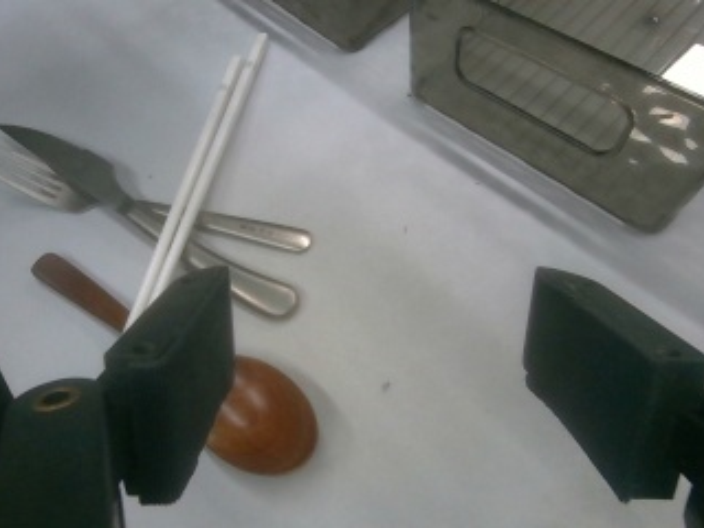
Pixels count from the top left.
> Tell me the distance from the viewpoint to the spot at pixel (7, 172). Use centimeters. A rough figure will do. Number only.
27
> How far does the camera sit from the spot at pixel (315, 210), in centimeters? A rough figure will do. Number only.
25
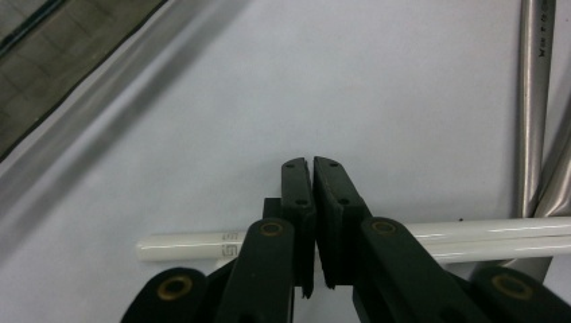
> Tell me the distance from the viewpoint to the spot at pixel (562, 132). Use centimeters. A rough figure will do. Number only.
12
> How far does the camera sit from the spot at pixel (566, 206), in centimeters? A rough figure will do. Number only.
11
